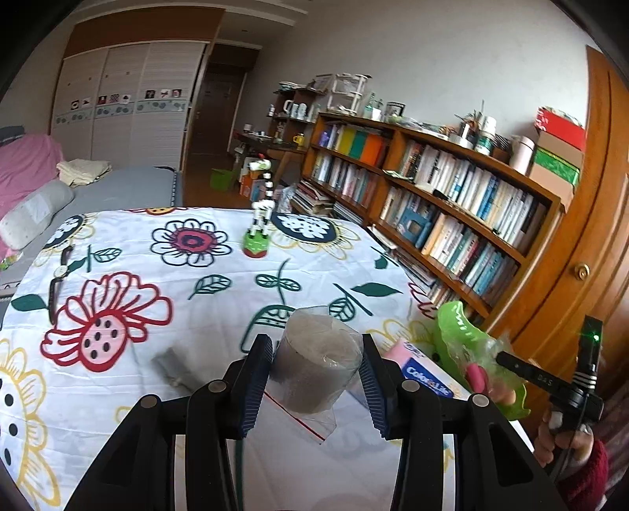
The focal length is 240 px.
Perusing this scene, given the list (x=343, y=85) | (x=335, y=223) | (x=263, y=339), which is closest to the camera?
(x=263, y=339)

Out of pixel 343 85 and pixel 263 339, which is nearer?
pixel 263 339

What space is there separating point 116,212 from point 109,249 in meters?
0.162

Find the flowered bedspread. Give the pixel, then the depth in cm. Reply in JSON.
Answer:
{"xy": [220, 295], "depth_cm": 30.6}

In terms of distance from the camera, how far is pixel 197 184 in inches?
101.17

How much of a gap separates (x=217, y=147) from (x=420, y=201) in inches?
174.76

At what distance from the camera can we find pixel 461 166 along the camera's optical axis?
0.817 m

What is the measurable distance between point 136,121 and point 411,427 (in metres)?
3.727

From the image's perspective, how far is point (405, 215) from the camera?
3.653 ft

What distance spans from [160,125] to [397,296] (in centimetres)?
353.1

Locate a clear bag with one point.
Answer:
(314, 365)

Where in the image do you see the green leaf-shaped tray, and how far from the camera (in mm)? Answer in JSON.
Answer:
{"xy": [458, 326], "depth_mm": 369}

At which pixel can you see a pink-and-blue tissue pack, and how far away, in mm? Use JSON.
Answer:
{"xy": [426, 371], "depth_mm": 235}

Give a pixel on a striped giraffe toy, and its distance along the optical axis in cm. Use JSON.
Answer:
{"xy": [259, 220], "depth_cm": 37.3}

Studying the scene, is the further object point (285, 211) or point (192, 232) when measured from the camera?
point (285, 211)

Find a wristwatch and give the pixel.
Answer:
(59, 275)

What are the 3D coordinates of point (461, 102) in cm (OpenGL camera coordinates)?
(72.1, 86.7, -80.6)

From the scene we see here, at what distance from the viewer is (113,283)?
25.1 cm

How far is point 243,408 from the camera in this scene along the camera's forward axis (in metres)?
0.065

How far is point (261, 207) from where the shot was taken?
35.7 centimetres

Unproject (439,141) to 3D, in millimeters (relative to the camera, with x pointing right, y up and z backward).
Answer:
(519, 569, -809)

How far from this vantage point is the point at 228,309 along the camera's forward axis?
0.293 metres

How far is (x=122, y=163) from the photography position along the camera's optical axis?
2224 millimetres
